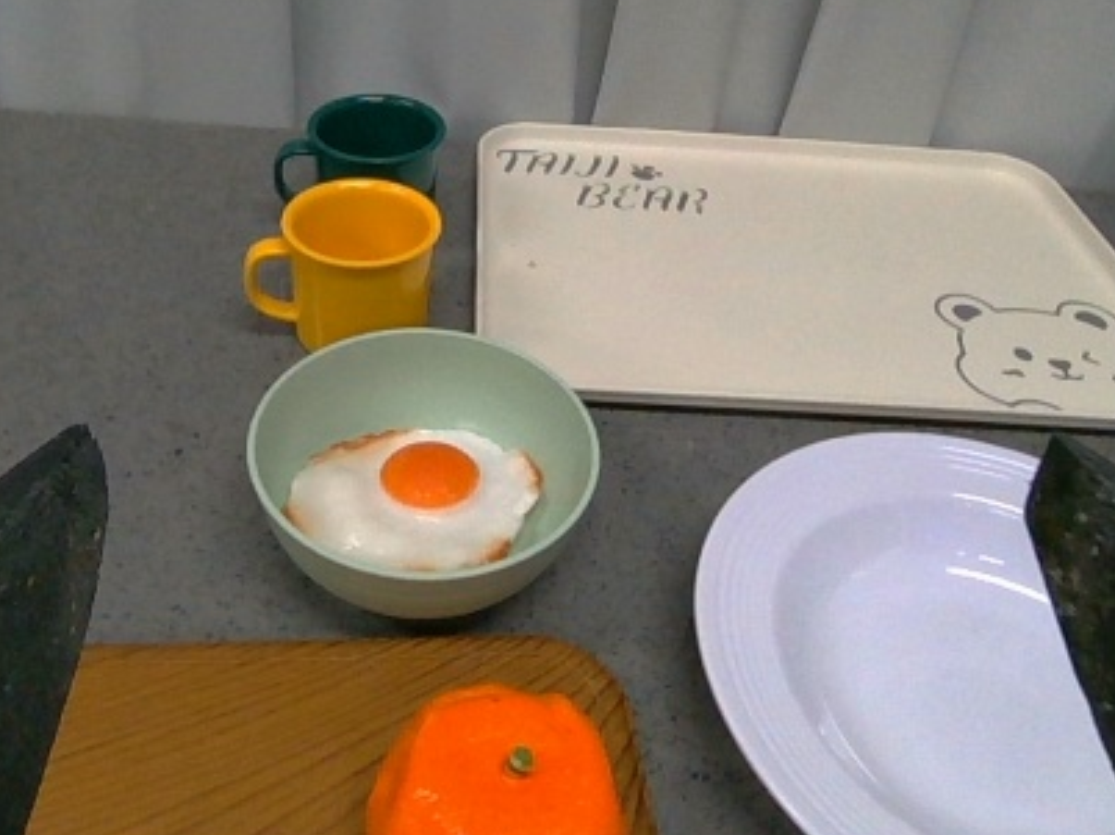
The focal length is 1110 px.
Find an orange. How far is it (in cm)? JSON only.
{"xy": [492, 811], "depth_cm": 28.8}
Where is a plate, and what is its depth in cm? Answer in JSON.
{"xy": [880, 636], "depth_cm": 42.1}
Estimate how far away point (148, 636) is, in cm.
40.8
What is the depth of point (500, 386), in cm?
47.3
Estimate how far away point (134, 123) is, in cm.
75.8
